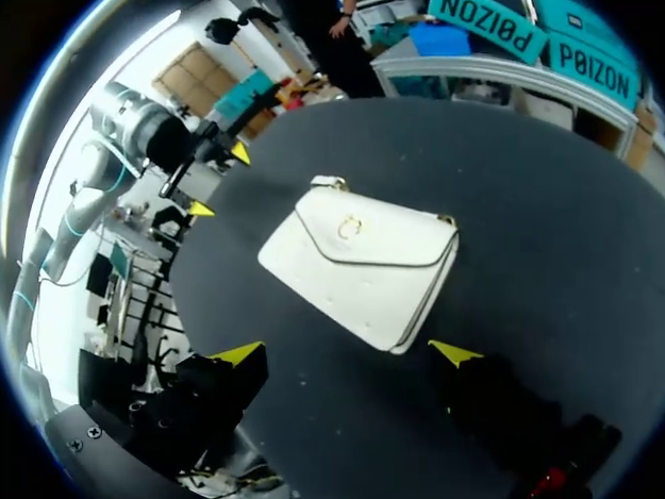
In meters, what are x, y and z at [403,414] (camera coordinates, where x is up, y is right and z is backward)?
(-0.159, 0.067, -0.167)

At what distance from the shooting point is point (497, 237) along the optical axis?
0.652 feet

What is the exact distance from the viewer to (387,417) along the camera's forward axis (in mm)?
172

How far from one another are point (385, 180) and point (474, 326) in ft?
0.747

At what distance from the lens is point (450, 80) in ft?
3.191

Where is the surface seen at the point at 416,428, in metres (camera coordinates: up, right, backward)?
(-0.170, 0.078, -0.154)

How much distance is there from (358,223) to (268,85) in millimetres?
1414

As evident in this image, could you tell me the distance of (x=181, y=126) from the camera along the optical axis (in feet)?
0.797

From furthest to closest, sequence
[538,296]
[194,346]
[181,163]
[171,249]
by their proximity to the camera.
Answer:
[171,249] > [194,346] > [181,163] > [538,296]

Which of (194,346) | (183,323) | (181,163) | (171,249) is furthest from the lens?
(171,249)

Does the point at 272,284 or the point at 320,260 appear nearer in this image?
the point at 320,260

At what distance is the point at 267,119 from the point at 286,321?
335.4 centimetres

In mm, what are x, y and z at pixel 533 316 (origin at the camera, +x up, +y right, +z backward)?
(-62, 193, -146)

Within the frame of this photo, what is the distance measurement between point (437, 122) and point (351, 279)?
1.054 feet

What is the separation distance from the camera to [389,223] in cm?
21.2

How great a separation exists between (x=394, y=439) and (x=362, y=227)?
0.222 metres

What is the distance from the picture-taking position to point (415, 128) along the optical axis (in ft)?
1.107

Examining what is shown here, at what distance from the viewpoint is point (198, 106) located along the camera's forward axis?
2087mm

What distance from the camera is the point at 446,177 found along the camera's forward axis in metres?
0.265

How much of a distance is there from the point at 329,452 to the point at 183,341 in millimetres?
2149

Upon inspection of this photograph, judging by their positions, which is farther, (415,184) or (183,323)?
(183,323)

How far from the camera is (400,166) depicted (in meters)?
0.311

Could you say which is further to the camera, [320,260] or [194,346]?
[194,346]
